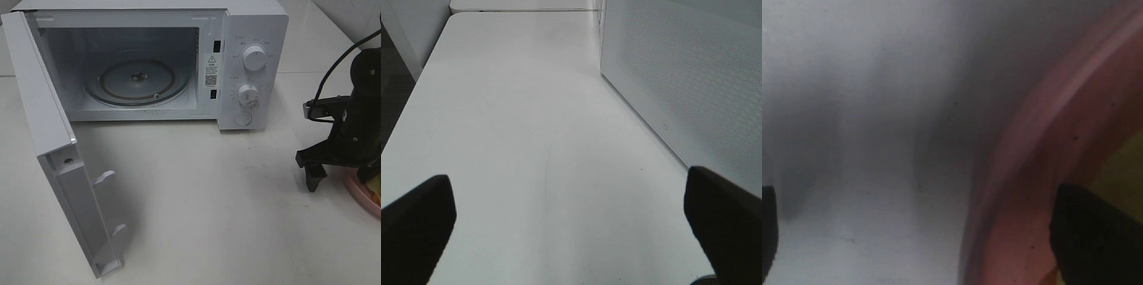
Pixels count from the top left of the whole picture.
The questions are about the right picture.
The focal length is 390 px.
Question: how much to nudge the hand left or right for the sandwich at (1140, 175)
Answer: 6.8 cm to the right.

